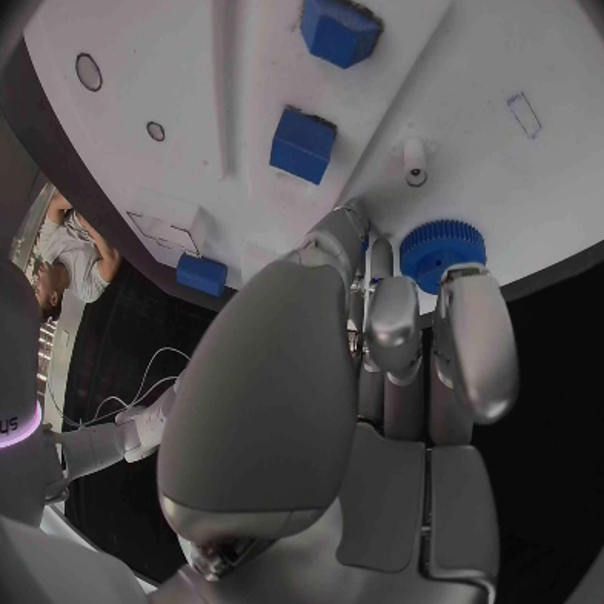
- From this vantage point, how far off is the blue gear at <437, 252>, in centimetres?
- The blue gear at <437, 252> has a depth from the camera of 10.5 cm.
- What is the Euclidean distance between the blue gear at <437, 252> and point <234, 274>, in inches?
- From the blue gear at <437, 252> to point <234, 274> it is 8.9 in.
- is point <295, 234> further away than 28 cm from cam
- no
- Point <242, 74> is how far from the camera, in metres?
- Looking through the camera, point <242, 74> is about 0.062 m away.
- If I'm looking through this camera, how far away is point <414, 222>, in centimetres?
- Along the camera's viewing axis, point <414, 222> is 10.7 cm out.
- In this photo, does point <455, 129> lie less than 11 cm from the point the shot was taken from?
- yes
